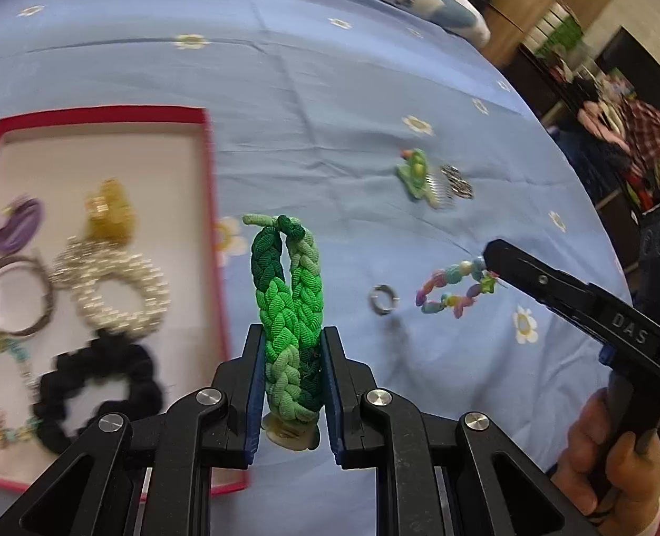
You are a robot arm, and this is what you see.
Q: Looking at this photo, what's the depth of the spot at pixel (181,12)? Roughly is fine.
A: ~35 cm
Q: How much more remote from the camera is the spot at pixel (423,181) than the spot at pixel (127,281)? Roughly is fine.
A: ~17 cm
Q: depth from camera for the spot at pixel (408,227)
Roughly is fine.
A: ~31 cm
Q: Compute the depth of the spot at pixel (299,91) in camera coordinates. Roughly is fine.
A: ~35 cm
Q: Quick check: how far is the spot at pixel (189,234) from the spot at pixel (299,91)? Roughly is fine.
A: ~24 cm
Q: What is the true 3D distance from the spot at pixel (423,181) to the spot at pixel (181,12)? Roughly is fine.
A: ~44 cm
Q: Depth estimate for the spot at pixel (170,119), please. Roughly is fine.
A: ~24 cm
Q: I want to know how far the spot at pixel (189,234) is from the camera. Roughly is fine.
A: ~22 cm
